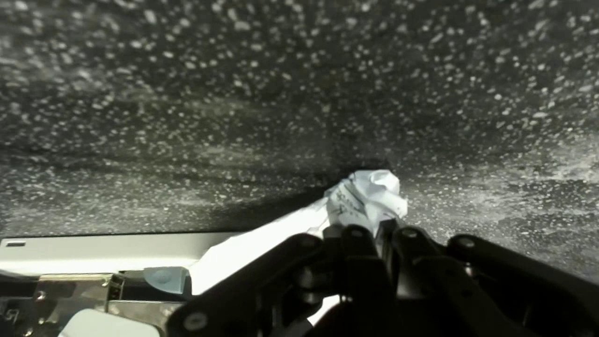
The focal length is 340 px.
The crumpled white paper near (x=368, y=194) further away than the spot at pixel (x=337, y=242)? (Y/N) Y
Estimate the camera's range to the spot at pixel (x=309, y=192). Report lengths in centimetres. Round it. I'd estimate 19 centimetres.
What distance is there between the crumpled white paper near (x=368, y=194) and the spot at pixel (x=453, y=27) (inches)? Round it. That's roughly 3 inches.
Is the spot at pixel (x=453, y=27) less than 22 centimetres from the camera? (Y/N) Y
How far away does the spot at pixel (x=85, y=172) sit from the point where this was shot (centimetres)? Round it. Roughly 17 centimetres.
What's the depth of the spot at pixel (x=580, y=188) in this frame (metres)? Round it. That's 0.18 metres.
